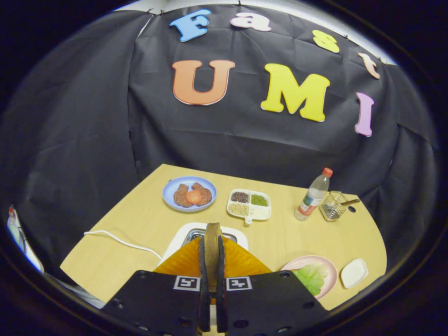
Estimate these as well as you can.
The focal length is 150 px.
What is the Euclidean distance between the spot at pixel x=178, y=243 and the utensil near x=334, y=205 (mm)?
Approx. 570 mm.
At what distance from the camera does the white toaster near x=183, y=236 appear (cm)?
Approx. 21.4 cm.
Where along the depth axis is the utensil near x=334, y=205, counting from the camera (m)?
Approx. 0.456 m.
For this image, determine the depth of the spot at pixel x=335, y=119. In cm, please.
Approx. 62.5 cm.
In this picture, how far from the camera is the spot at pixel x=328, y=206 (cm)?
Approx. 49.1 cm.
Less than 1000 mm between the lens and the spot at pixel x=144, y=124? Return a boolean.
True
